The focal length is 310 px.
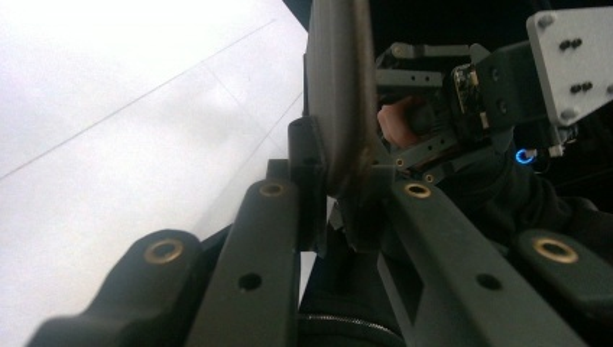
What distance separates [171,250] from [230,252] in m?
0.012

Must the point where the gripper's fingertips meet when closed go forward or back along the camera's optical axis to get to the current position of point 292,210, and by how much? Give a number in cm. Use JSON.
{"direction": "back", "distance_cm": 3.3}

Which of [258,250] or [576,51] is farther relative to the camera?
[576,51]

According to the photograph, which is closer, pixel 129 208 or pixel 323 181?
pixel 323 181

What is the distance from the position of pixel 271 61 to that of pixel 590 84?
30.5cm

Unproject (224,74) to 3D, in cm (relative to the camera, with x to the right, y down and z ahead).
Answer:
(-8.1, -9.8, 31.0)

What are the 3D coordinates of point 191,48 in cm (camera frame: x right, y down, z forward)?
(-10.7, -11.6, 29.0)

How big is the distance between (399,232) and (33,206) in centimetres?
18.4

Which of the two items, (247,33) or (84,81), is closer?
(84,81)

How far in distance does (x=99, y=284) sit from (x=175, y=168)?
9.0cm

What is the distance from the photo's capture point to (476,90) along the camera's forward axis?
20.3 cm

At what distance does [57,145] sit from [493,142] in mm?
268

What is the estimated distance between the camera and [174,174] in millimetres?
226

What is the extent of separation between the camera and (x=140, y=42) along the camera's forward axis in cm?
25.1

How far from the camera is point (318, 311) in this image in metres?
0.272

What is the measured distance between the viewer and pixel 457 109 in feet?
0.667

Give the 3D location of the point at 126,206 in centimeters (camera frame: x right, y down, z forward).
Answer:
(-11.2, 2.0, 19.3)

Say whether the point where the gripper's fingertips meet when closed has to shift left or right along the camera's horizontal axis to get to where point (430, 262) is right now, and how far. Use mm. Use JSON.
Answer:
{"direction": "right", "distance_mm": 19}

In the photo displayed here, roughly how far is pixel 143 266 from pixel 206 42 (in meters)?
0.298

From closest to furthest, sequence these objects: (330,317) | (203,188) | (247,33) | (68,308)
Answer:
(68,308)
(203,188)
(330,317)
(247,33)

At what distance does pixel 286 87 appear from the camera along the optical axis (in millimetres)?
384

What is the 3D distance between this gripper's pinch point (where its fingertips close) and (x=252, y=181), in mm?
180

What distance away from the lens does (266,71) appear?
0.366 meters

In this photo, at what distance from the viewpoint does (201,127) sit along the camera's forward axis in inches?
10.29

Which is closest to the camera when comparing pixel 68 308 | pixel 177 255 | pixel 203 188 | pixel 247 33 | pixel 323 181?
pixel 177 255

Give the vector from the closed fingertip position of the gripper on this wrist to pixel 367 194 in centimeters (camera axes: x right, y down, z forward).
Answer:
(1.2, 1.0, -2.4)

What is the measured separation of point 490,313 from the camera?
48mm
